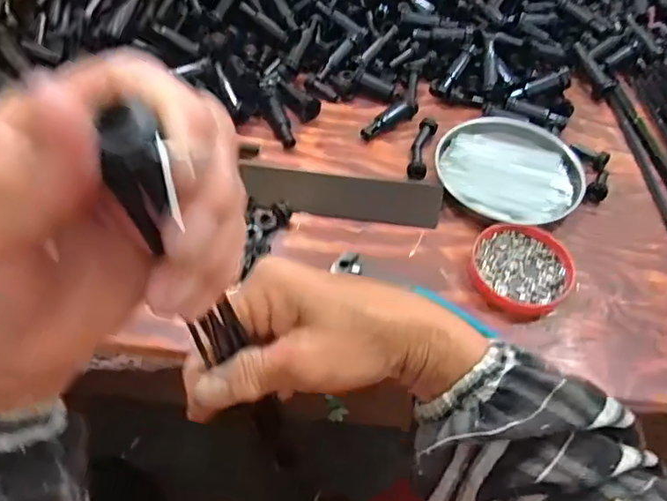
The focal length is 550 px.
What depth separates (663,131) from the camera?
58.0cm

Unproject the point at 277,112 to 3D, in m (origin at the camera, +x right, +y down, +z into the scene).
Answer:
(-0.055, -0.136, 0.540)

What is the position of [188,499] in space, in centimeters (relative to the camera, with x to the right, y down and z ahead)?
(-19.7, 33.7, 73.9)

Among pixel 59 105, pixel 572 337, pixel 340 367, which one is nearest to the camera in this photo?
pixel 59 105

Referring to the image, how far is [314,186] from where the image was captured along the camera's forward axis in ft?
1.631

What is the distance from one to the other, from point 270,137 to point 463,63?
9.13 inches

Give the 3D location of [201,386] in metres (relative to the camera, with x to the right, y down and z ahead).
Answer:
(-0.063, 0.065, 0.262)

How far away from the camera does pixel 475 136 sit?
55.7 cm

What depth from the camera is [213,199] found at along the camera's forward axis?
0.515 feet

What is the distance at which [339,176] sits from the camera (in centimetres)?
49.5

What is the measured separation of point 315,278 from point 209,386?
0.240ft

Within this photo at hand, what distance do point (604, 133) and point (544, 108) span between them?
0.067 m

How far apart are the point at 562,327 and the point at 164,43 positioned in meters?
0.466

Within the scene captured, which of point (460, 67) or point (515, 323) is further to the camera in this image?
point (460, 67)

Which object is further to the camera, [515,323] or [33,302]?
[515,323]

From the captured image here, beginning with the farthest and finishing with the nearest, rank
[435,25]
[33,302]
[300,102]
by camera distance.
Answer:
1. [435,25]
2. [300,102]
3. [33,302]

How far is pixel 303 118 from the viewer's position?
1.820 ft

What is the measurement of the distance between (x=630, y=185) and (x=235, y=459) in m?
0.605

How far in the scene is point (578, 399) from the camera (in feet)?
0.808

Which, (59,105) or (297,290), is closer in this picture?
(59,105)

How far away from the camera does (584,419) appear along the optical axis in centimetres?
24.2

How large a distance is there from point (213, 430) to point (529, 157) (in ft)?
1.814

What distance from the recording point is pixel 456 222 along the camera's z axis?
48.5cm
